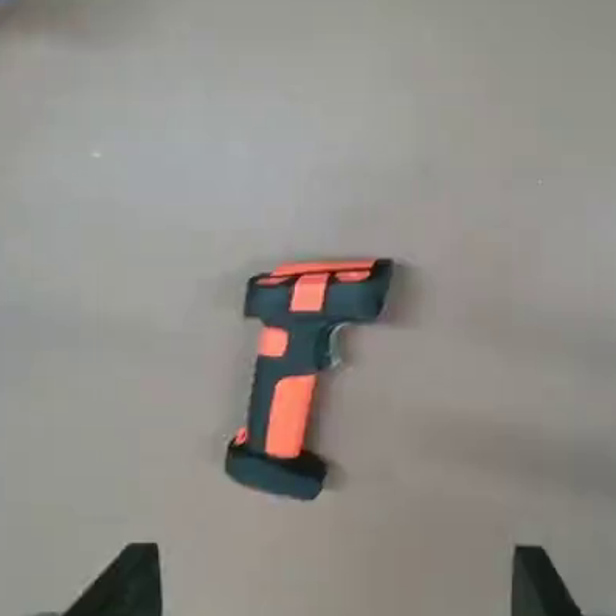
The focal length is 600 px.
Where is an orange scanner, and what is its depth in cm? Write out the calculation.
Location: (301, 303)
Edge pixels: (267, 490), (324, 263)
Size in the image = sqrt((324 - 267)**2 + (490 - 263)**2) = 234 px
Physical size ~ 17.5 cm
Distance = focal length * physical size / size in the image = 600 * 17.5 / 234 = 44.9 cm
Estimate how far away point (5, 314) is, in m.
0.499
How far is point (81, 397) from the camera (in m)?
0.505
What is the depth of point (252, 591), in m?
0.522
